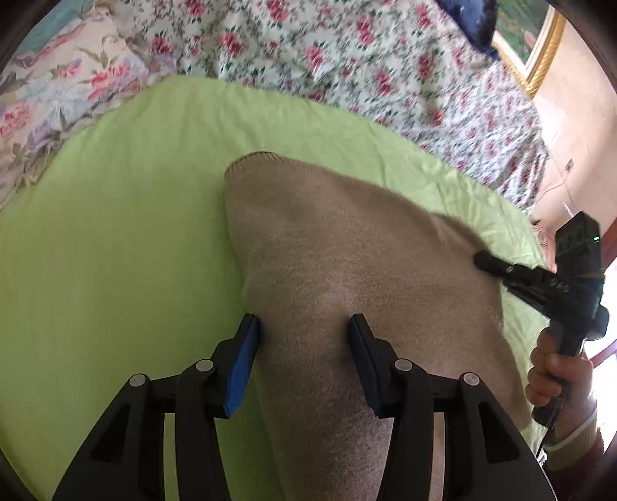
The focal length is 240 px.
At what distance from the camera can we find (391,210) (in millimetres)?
179

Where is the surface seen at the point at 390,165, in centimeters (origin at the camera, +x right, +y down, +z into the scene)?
(13.8, -15.0, 34.4)

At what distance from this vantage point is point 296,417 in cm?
9.1

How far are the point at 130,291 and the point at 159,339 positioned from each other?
0.132 ft

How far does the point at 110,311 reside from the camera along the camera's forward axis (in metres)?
0.116

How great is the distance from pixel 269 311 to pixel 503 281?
0.728 ft

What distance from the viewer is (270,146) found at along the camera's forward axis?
263mm

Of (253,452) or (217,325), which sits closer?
(253,452)

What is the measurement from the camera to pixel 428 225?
177mm

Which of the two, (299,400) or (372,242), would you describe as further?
(372,242)

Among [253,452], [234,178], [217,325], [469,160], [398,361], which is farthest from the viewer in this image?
[469,160]

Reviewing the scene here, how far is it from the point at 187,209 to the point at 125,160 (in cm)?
10.5

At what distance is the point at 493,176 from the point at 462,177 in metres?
0.209

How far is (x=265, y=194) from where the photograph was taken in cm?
16.6

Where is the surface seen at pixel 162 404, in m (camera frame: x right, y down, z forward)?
(-0.049, 0.051, 0.060)

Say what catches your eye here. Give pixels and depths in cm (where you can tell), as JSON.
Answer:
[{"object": "floral sheet", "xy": [347, 50]}, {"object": "beige knit garment", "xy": [328, 251], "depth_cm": 13.9}, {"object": "lime-green cloth", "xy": [116, 231], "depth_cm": 14.5}]

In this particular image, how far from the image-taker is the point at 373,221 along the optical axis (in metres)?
0.165

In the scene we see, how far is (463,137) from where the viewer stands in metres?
0.435
